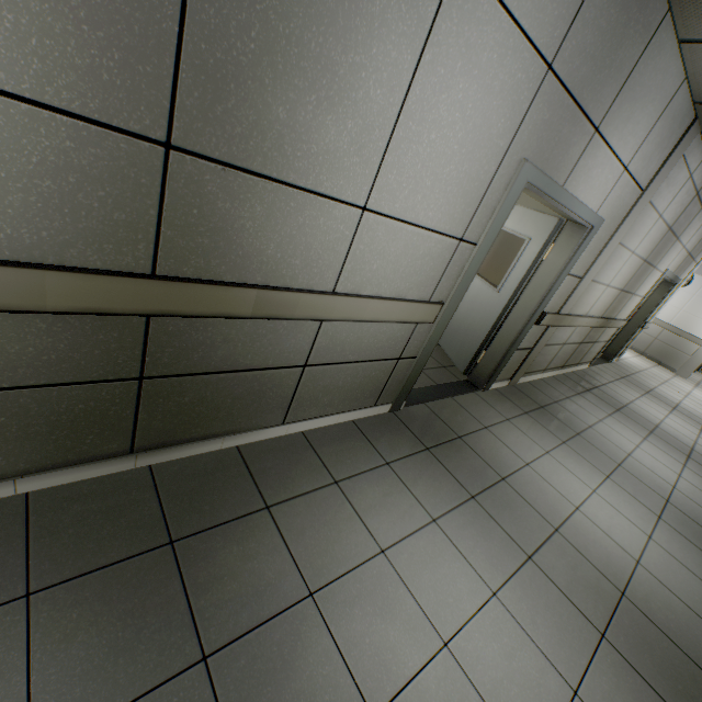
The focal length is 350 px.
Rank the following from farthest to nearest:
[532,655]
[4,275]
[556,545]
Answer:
[556,545], [532,655], [4,275]

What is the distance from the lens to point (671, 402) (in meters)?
7.40

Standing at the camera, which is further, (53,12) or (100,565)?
(100,565)

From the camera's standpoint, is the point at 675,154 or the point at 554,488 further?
the point at 675,154

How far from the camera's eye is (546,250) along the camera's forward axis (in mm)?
3742

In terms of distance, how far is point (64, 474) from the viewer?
1.67 metres

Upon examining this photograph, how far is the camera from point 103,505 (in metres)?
1.69

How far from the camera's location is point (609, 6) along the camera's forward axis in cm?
195

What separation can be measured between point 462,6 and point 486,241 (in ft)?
4.41

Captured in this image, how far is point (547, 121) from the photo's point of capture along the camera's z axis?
7.25 ft

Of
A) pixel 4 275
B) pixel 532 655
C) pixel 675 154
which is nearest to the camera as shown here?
pixel 4 275

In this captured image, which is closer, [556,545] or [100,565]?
[100,565]

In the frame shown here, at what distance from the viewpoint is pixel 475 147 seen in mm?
1992

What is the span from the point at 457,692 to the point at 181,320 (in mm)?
2077

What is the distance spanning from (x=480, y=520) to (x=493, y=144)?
247 cm

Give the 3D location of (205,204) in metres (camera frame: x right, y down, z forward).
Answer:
(-0.56, -0.57, 1.36)

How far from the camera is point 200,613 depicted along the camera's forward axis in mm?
1471

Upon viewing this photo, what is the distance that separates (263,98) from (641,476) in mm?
5099

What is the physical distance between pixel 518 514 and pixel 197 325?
2.65 meters

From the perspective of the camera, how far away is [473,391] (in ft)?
13.9

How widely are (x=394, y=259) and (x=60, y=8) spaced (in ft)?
5.35

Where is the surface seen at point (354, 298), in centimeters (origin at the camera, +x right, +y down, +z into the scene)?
(2, -31, 206)

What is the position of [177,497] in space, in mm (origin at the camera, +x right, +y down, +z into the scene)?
(-916, 772, 1850)
